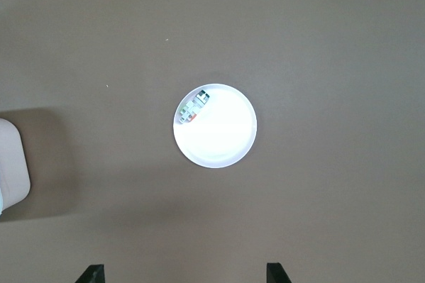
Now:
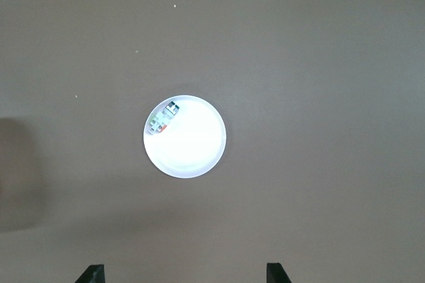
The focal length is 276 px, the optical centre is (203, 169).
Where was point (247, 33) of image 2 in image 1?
[280, 18]
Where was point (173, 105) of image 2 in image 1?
[203, 93]
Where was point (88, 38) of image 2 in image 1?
[119, 27]
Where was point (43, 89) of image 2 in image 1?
[76, 79]
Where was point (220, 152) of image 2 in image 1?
[250, 142]
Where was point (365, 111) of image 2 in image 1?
[406, 99]
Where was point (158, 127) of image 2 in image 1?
[188, 116]
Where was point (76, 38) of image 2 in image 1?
[108, 27]
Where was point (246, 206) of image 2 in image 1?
[276, 197]
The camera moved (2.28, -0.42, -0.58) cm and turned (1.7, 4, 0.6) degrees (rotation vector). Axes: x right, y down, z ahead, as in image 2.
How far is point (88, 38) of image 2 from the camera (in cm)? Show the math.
In image 1: (119, 27)
Lens distortion: small
Corrected for the turn = (119, 27) rotated by (-1.7, -4, -0.6) degrees = (97, 35)
Shift in x = 97 - 88 = 9 px, too small to triangulate
Depth by eye ≈ 59.4 cm
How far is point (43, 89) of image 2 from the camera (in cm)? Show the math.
In image 1: (76, 79)
Lens distortion: small
Corrected for the turn = (76, 79) rotated by (-1.7, -4, -0.6) degrees = (52, 86)
Shift in x = 52 - 43 = 9 px, too small to triangulate
Depth by eye ≈ 60.2 cm
